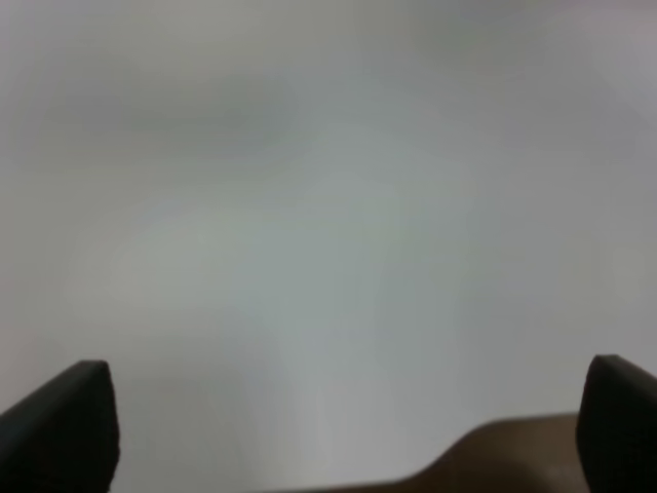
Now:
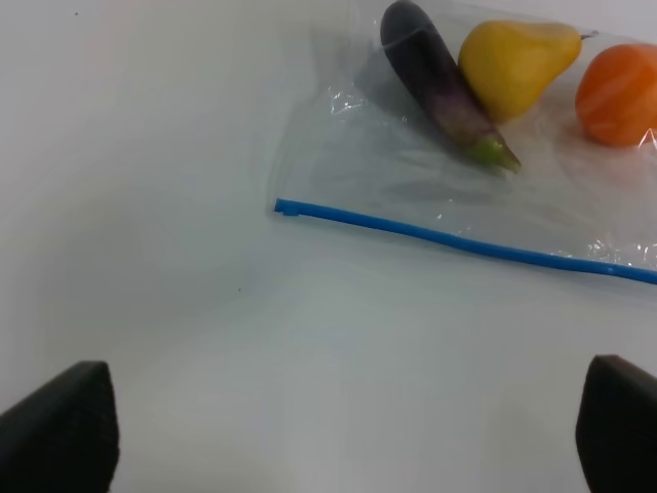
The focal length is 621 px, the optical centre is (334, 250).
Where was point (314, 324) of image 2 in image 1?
[311, 195]
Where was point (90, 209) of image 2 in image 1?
[44, 45]
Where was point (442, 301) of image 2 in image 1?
[457, 171]
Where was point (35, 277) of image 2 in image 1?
out of view
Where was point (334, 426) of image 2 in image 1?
[331, 311]
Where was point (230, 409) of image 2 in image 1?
[218, 290]
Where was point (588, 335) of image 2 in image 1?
[617, 214]
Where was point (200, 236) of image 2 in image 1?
[177, 85]
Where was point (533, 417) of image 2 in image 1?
[547, 304]
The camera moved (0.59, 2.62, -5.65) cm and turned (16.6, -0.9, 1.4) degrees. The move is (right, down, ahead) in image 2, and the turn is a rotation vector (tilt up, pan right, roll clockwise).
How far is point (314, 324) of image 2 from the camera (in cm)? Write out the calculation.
Match in image 1: (311, 195)
Lens distortion: small
With the camera's turn undone = (311, 195) rotated by (-16.6, 0.9, -1.4) degrees = (321, 377)
Disparity in y = 377 − 324 = 53 px
Pixels from centre = 377 − 250 = 127 px
Depth = (focal length × move down − pixels from centre × move ahead) / disparity = (621 × 2.62 − 127 × (-5.65)) / 53 = (1627.02 − (-717.55)) / 53 = 2344.57 / 53 = 44.2 cm
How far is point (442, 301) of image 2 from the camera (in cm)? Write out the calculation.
Match in image 1: (457, 171)
Lens distortion: small
With the camera's turn undone = (457, 171) rotated by (-16.6, 0.9, -1.4) degrees = (468, 349)
Disparity in y = 349 − 301 = 48 px
Pixels from centre = 349 − 250 = 99 px
Depth = (focal length × move down − pixels from centre × move ahead) / disparity = (621 × 2.62 − 99 × (-5.65)) / 48 = (1627.02 − (-559.35)) / 48 = 2186.37 / 48 = 45.5 cm
